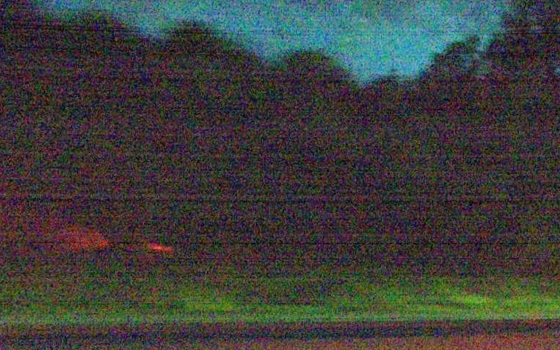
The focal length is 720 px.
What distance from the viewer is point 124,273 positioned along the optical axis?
91.9ft

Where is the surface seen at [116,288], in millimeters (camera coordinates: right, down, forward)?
(-5906, 4038, 27026)

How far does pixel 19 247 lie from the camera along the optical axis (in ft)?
92.2

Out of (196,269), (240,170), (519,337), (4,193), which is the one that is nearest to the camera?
(519,337)

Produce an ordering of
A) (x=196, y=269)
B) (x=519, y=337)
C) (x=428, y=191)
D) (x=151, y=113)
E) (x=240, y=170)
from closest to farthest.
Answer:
(x=519, y=337)
(x=196, y=269)
(x=428, y=191)
(x=240, y=170)
(x=151, y=113)

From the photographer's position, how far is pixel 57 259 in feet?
92.1

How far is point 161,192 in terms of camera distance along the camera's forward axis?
3037cm

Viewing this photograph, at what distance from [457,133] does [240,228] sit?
24.4 meters

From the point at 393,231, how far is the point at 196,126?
510 inches

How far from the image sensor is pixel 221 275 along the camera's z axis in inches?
1150

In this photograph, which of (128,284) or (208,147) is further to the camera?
(208,147)

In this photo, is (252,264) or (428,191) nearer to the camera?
(252,264)

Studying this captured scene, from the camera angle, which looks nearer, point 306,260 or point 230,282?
point 230,282

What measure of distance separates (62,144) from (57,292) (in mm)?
11330

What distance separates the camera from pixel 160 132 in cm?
3982

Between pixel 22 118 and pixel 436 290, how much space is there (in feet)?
70.5

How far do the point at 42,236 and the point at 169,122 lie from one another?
39.9 ft

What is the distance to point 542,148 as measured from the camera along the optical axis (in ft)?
178

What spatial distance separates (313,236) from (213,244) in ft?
18.3

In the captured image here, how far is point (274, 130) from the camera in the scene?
44591mm

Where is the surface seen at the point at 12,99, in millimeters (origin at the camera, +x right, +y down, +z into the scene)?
(-13158, -3451, 38873)

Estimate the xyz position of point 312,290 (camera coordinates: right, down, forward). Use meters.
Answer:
(1.37, 4.67, 30.04)

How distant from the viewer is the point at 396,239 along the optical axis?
33403mm
